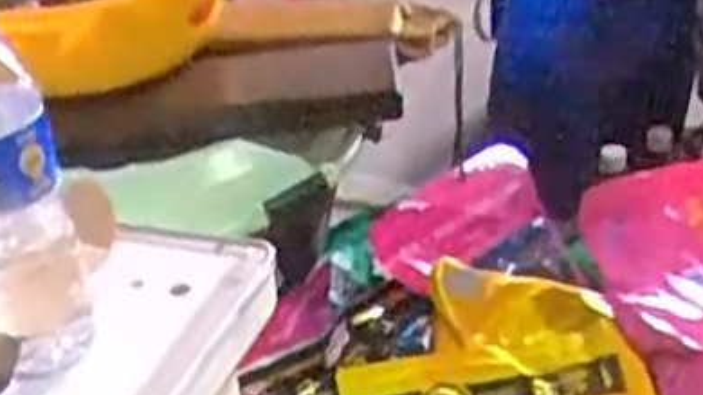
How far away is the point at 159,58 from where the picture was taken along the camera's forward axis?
102.8 centimetres

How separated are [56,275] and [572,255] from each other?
1.991 feet

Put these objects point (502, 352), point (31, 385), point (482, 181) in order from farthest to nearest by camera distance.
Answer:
1. point (482, 181)
2. point (502, 352)
3. point (31, 385)

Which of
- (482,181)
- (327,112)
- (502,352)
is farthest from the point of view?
(482,181)

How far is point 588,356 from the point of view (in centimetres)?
104.1

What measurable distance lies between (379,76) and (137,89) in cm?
21.8

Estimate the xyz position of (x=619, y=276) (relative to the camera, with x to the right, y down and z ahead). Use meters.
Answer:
(0.249, 0.074, 1.080)

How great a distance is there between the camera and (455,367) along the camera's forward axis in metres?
1.05

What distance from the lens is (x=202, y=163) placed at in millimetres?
959

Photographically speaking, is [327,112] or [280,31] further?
[280,31]

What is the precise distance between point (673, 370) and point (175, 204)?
1.549ft

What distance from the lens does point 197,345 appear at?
0.75 metres

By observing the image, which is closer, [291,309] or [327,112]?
[327,112]

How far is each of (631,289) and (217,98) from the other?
42.2cm

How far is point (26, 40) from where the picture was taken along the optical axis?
3.231 feet

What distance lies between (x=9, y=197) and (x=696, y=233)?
2.364 feet

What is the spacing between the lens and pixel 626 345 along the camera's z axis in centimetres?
105.4

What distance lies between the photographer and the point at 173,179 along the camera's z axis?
956 millimetres

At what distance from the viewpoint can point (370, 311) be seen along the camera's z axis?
1.11 m

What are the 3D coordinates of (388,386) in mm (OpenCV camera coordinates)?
(34, 172, 1042)

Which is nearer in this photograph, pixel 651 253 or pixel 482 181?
pixel 651 253

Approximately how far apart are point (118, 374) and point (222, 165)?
25.1cm

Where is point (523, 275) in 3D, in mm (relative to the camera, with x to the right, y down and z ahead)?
(166, 75, 1119)
